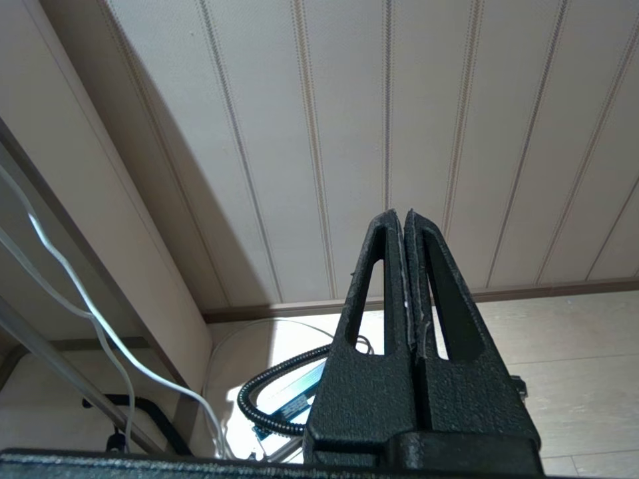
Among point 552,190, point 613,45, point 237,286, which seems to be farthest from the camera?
point 237,286

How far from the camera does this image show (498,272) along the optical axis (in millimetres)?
857

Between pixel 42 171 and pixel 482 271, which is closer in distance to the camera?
pixel 42 171

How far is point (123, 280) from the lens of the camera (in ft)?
2.109

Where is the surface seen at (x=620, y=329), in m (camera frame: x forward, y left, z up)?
(0.743, -0.566, -0.170)

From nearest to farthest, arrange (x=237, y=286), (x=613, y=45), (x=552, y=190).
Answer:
1. (x=613, y=45)
2. (x=552, y=190)
3. (x=237, y=286)

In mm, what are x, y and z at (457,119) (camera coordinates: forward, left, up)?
(608, -203, 176)

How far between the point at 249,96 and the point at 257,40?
0.082 m

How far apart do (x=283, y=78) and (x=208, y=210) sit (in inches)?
12.05

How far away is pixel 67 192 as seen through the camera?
1.783 feet

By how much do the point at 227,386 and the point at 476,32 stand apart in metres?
0.761

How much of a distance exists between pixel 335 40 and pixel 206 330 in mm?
648

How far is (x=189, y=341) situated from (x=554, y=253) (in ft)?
2.394

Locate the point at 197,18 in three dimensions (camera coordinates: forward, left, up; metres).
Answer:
(0.552, 0.152, 0.278)

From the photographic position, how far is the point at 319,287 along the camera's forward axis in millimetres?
957

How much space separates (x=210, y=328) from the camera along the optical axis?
972 millimetres

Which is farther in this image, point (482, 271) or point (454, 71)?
point (482, 271)

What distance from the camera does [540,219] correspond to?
73.1cm

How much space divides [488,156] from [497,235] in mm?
193

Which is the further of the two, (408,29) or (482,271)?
(482,271)

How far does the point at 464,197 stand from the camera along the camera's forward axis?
0.716 metres

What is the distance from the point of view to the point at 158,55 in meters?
0.593

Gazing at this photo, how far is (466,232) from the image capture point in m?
0.779
